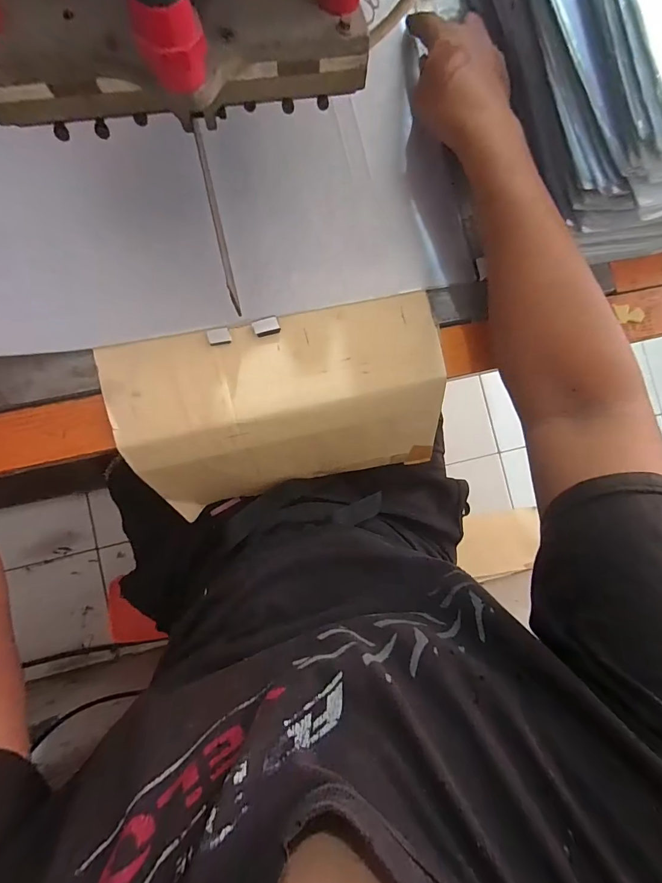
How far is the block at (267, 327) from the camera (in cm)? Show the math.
Opposite edges: (252, 331), (279, 323)
True span ≈ 2.5 cm
Span in pixels = √((279 - 252)² + (331 - 323)²) = 28 px
Focal length ≈ 390 px
Distance from the camera = focal length · true span / span in pixels = 390 · 2.5 / 28 = 34.8 cm
